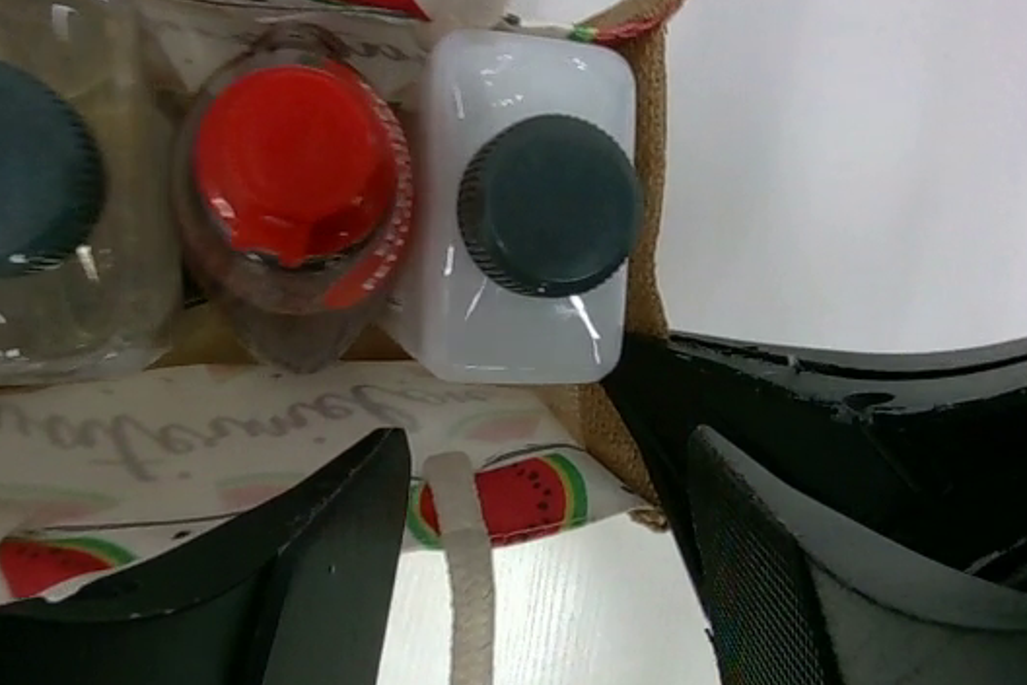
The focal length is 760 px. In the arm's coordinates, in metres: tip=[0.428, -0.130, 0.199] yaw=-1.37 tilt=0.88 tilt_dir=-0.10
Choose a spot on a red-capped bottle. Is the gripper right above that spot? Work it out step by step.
Red-capped bottle: pixel (296, 193)
Going straight down, the gripper lands at: (452, 401)
Error right in the image ≈ -0.045 m
Error up in the image ≈ 0.043 m
Image right, in the arm's axes = (cos(yaw), sin(yaw)) = (cos(-1.37), sin(-1.37)) = (0.199, -0.980)
Image up, in the arm's axes = (-sin(yaw), cos(yaw)) = (0.980, 0.199)
Move = error right * image right + error up * image up = -0.045 * (0.199, -0.980) + 0.043 * (0.980, 0.199) = (0.033, 0.053) m
New position = tip + move = (0.428, -0.130) + (0.033, 0.053) = (0.461, -0.077) m
Distance to move = sqrt(0.033^2 + 0.053^2) = 0.062 m
Lined up (within 0.02 m)? 0.062 >= 0.02, so no
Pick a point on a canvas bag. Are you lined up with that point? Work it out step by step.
Canvas bag: pixel (386, 22)
Going straight down, the gripper lands at: (452, 401)
Error right in the image ≈ -0.024 m
Error up in the image ≈ 0.093 m
Image right, in the arm's axes = (cos(yaw), sin(yaw)) = (cos(-1.37), sin(-1.37)) = (0.199, -0.980)
Image up, in the arm's axes = (-sin(yaw), cos(yaw)) = (0.980, 0.199)
Move = error right * image right + error up * image up = -0.024 * (0.199, -0.980) + 0.093 * (0.980, 0.199) = (0.086, 0.042) m
New position = tip + move = (0.428, -0.130) + (0.086, 0.042) = (0.514, -0.088) m
Distance to move = sqrt(0.086^2 + 0.042^2) = 0.096 m
Lined up (within 0.02 m)? 0.096 >= 0.02, so no
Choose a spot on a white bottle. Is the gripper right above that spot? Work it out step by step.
White bottle: pixel (530, 203)
Going straight down, the gripper lands at: (452, 401)
Error right in the image ≈ -0.003 m
Error up in the image ≈ 0.046 m
Image right, in the arm's axes = (cos(yaw), sin(yaw)) = (cos(-1.37), sin(-1.37)) = (0.199, -0.980)
Image up, in the arm's axes = (-sin(yaw), cos(yaw)) = (0.980, 0.199)
Move = error right * image right + error up * image up = -0.003 * (0.199, -0.980) + 0.046 * (0.980, 0.199) = (0.044, 0.012) m
New position = tip + move = (0.428, -0.130) + (0.044, 0.012) = (0.472, -0.118) m
Distance to move = sqrt(0.044^2 + 0.012^2) = 0.046 m
Lined up (within 0.02 m)? 0.046 >= 0.02, so no
